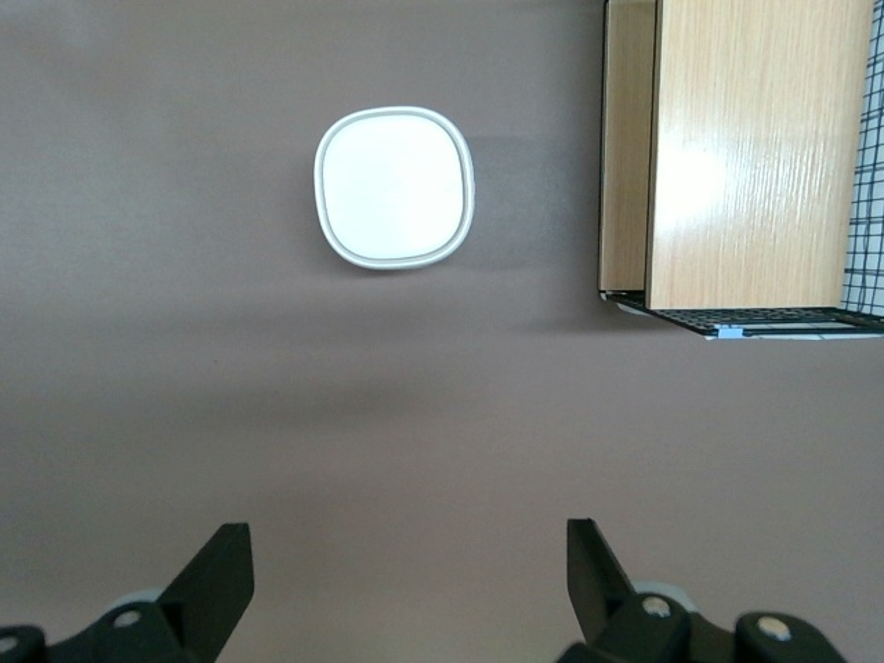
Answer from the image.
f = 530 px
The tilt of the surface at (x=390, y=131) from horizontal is 2°.
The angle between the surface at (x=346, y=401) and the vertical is 90°.
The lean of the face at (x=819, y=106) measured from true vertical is 89°.
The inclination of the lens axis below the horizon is 80°.
